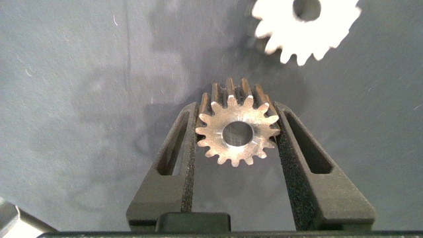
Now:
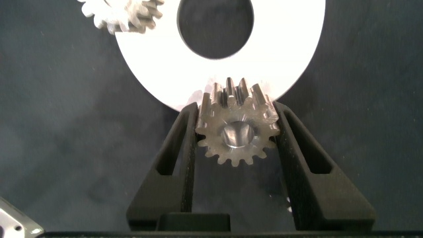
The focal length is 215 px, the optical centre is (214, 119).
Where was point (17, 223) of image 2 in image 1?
out of view
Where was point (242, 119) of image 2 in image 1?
moved
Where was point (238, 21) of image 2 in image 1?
out of view
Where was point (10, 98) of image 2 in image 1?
out of view
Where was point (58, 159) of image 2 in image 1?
out of view
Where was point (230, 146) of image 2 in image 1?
moved
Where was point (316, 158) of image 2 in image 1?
on the gripper
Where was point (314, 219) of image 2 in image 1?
on the gripper
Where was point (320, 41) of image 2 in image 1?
out of view
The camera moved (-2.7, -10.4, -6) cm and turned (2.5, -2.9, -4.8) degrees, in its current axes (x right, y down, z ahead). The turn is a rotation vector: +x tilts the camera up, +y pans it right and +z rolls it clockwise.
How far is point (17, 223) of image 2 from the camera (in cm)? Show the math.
Match in image 1: out of view, so can't triangulate
Depth by eye ≈ 24.0 cm
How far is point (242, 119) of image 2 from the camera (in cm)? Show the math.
Match in image 1: it moved, so can't triangulate
Depth by eye ≈ 10.1 cm
